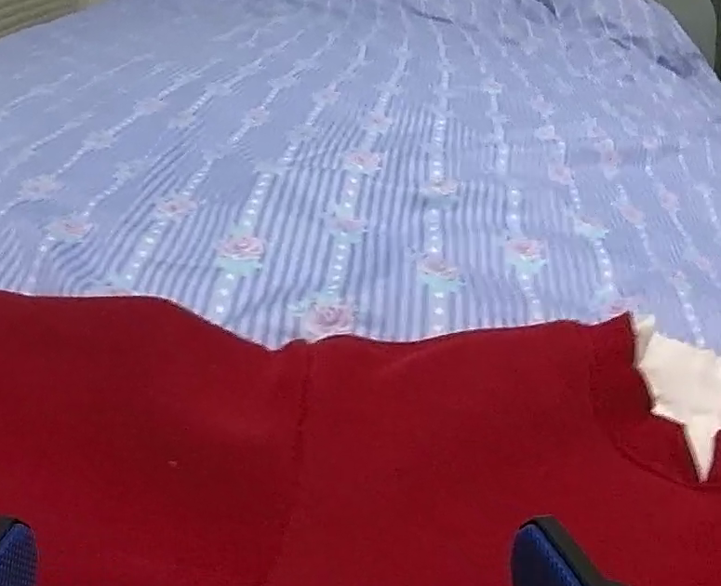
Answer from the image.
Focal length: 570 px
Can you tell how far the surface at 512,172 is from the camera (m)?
0.398
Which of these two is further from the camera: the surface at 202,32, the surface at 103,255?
surface at 202,32
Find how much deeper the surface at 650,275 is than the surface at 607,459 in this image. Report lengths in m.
0.114
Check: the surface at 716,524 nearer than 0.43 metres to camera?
yes
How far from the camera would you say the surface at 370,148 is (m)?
0.405
